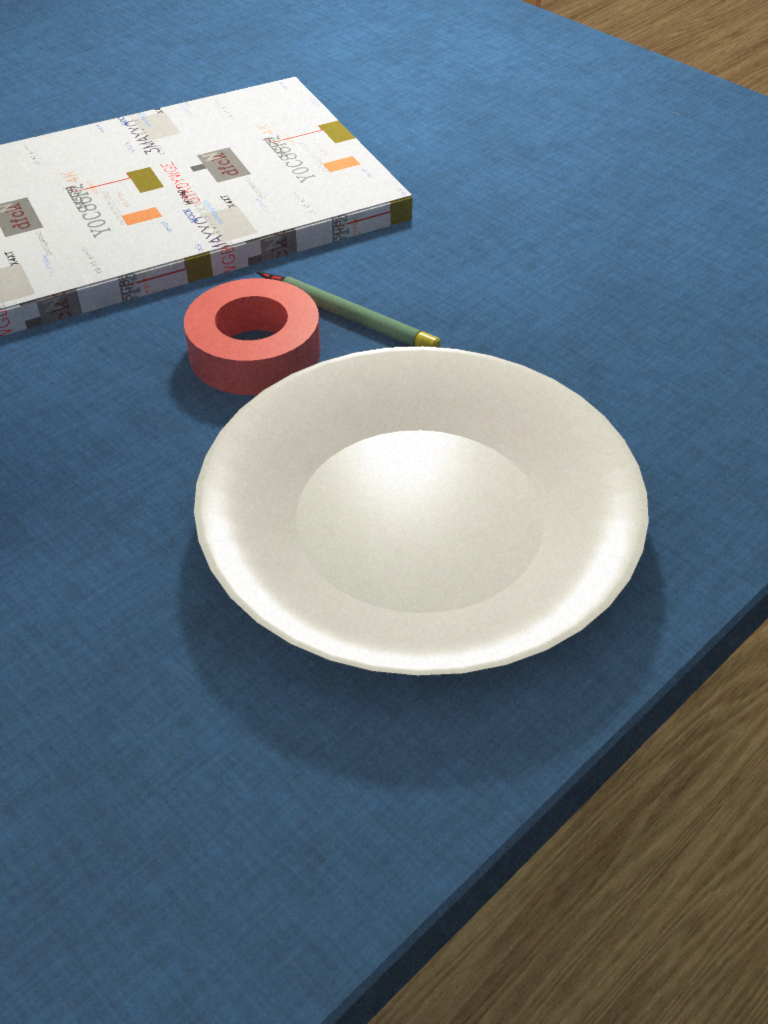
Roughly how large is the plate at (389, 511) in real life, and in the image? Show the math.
Real size ≈ 16.6 cm
Opposite edges: (194, 511), (647, 511)
Apparent size = 647 - 194 = 453 px
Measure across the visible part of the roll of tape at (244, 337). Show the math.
Real size ≈ 5.7 cm
Opposite edges: (187, 347), (318, 325)
Apparent size = √((318 - 187)² + (347 - 325)²) = 133 px
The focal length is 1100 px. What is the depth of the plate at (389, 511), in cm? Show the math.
Distance = focal length · real size / apparent size = 1100 · 16.6 / 453 = 40.3 cm
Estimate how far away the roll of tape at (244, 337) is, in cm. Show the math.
Distance = focal length · real size / apparent size = 1100 · 5.7 / 133 = 47.1 cm
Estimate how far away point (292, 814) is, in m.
0.342
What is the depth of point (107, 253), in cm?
52.7
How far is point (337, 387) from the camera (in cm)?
45.8
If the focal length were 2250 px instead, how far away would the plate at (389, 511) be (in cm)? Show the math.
Distance = focal length · real size / apparent size = 2250 · 16.6 / 453 = 82.5 cm
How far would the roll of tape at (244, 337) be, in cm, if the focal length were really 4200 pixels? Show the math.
Distance = focal length · real size / apparent size = 4200 · 5.7 / 133 = 180.0 cm
